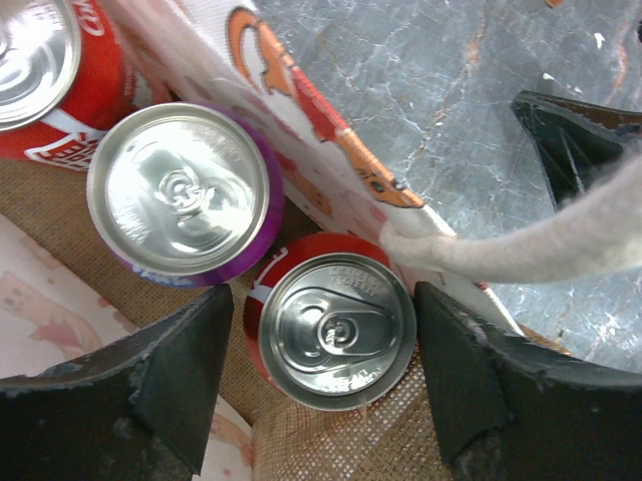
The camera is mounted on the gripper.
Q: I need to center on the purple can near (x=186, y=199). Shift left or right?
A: Left, as far as I can tell.
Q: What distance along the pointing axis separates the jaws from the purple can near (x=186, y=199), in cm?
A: 0.6 centimetres or so.
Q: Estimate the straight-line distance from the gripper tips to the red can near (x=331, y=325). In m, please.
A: Estimated at 0.028 metres.
